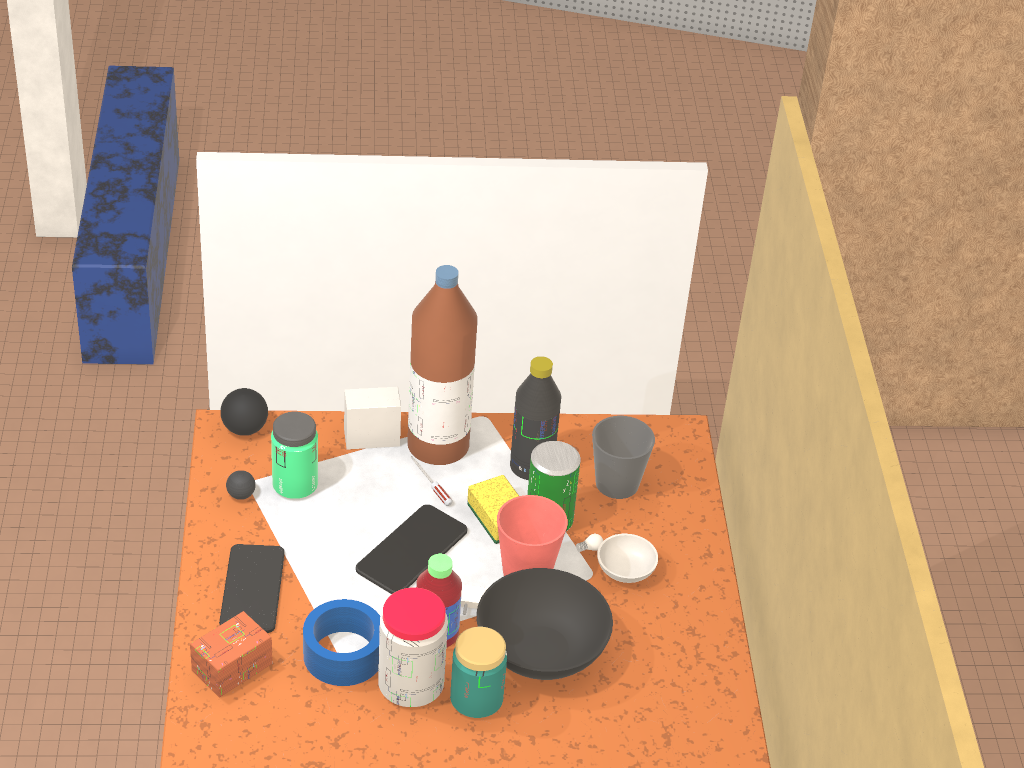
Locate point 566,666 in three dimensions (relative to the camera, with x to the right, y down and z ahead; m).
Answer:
(0.069, 0.358, 2.507)

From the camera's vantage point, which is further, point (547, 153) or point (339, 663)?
point (547, 153)

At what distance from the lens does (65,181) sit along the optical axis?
4.031 m

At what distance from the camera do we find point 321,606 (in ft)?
8.204

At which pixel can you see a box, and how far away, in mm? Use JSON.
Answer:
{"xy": [372, 417], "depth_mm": 2749}

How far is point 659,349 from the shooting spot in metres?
3.195

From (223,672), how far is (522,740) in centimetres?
37.5

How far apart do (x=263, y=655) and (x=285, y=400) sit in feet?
2.719

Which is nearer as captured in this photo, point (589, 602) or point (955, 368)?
point (589, 602)

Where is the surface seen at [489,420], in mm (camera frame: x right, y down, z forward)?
(-32, 52, 2846)

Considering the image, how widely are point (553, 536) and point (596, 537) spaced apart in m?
0.074

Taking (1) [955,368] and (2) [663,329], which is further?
(1) [955,368]

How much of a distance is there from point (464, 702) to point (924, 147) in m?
1.479

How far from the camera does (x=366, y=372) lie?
3.197m

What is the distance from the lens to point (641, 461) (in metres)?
2.691

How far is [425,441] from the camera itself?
2746 millimetres

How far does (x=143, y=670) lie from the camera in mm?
3290

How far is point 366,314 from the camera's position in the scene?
311.5 cm
